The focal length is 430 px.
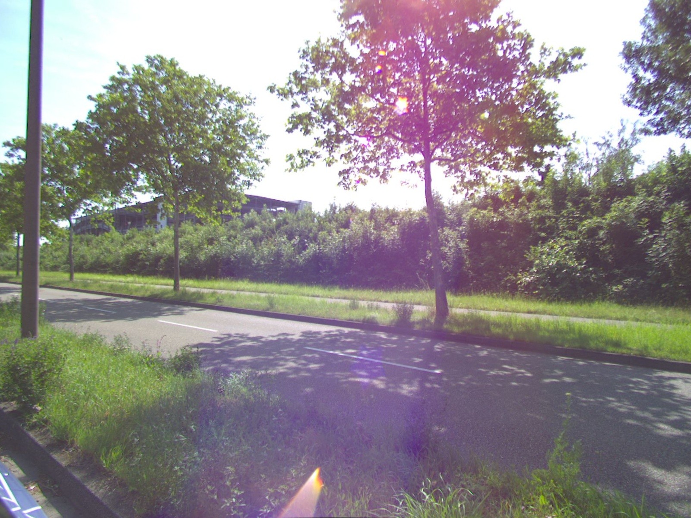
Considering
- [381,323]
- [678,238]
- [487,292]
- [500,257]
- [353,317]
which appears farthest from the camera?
[500,257]

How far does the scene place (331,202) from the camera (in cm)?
3886

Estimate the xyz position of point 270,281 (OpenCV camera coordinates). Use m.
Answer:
(-5.67, 1.65, 32.12)

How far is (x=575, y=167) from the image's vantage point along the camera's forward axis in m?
26.8

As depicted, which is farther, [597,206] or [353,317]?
[597,206]

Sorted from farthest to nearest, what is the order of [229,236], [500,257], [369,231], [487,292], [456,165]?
[229,236] → [369,231] → [500,257] → [487,292] → [456,165]

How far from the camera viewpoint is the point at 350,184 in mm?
14396

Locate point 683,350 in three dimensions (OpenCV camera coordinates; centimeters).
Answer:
(583, 154, 756)

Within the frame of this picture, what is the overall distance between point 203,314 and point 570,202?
2149 centimetres

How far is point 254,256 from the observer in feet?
118

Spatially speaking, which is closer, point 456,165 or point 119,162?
point 456,165

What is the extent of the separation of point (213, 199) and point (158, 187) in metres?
4.81

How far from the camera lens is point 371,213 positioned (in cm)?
3239

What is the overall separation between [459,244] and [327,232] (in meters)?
12.4

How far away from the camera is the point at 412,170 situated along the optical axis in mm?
15104

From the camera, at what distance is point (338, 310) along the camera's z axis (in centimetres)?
1478

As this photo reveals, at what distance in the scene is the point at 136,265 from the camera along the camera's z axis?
4958 cm

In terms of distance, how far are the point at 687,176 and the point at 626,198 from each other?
2.52 m

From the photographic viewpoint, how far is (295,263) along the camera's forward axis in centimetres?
3074

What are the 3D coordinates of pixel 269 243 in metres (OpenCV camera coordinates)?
(-7.00, -1.36, 39.23)

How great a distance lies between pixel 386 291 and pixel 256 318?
1246cm

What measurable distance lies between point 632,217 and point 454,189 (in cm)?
1055

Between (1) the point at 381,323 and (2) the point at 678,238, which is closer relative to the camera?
(1) the point at 381,323
